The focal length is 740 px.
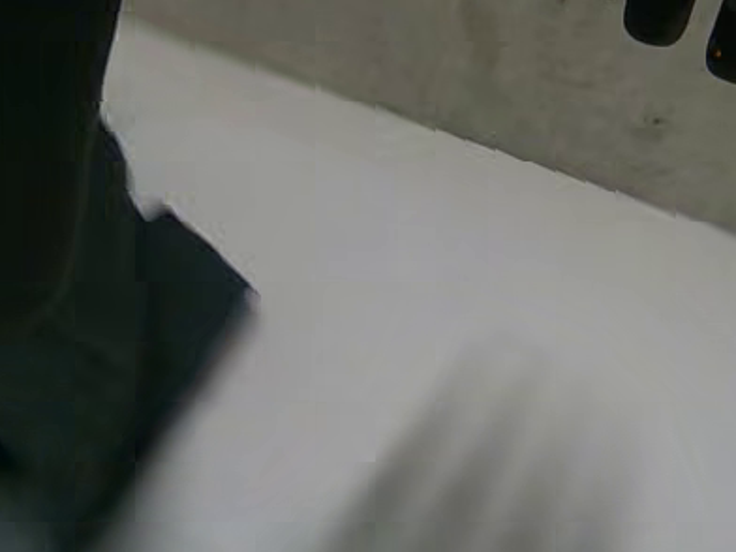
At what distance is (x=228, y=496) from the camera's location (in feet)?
1.262

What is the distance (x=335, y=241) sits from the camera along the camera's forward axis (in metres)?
0.546

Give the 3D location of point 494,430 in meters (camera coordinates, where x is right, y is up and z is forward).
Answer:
(0.076, -0.092, 0.439)

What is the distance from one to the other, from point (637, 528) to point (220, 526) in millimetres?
224

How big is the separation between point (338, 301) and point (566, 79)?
0.329 meters

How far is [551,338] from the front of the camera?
50.4cm

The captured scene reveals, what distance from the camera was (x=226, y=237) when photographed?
526 millimetres

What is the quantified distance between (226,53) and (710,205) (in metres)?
0.524

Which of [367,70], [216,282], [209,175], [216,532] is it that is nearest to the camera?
[216,532]

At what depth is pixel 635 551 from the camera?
1.293 feet

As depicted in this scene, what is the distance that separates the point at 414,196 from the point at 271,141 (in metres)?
0.135

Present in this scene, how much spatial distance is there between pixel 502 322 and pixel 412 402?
0.102 m

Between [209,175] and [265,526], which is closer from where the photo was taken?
[265,526]

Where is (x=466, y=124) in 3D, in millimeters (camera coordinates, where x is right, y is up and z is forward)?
(98, 150, 725)

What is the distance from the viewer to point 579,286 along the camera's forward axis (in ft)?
1.810

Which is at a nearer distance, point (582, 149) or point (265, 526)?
point (265, 526)

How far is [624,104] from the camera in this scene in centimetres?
65.1

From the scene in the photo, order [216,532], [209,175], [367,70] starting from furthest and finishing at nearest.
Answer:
[367,70], [209,175], [216,532]

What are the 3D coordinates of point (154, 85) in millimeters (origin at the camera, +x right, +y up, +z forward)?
(-196, 177, 693)

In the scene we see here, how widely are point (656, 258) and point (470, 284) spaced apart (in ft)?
0.576

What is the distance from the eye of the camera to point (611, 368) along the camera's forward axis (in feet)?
1.609

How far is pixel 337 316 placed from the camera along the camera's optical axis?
1.603ft

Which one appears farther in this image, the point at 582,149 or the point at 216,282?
the point at 582,149
